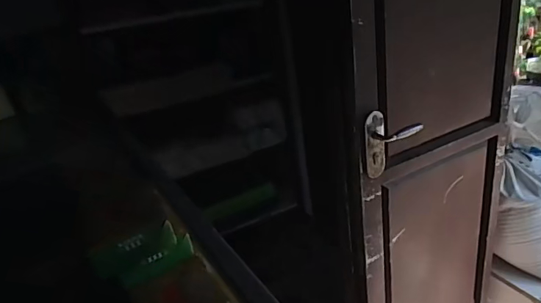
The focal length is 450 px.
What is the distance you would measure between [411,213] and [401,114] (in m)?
0.25

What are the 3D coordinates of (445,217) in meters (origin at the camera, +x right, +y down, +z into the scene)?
(0.452, 0.171, 1.109)

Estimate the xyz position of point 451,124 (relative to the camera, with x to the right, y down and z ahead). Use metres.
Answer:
(0.424, -0.064, 1.009)

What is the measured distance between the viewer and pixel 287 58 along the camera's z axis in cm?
190.6

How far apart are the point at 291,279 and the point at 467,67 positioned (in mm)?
1462

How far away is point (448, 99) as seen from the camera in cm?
99.0

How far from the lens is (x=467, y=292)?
128.6 cm

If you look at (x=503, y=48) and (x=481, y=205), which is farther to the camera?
(x=481, y=205)

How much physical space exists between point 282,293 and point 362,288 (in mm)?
1145

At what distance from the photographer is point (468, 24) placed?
0.95 meters

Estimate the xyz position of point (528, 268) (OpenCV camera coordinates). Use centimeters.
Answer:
(76.2, 34.8, 124.7)

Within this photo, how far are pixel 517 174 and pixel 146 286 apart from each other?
3.496 feet

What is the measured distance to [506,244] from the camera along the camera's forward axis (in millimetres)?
1262

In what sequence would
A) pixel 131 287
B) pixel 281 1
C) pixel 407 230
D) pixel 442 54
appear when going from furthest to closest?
pixel 281 1
pixel 407 230
pixel 442 54
pixel 131 287

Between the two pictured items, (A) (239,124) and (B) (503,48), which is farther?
(A) (239,124)

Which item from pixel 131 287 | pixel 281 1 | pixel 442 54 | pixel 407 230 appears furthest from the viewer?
pixel 281 1

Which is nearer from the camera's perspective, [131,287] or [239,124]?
[131,287]

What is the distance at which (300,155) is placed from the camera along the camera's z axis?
2.07 meters

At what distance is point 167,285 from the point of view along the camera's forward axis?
2.410 ft

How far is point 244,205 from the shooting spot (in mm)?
2073

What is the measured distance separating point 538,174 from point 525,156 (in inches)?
2.68

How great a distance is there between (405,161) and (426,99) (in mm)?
148

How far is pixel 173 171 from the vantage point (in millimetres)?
1836
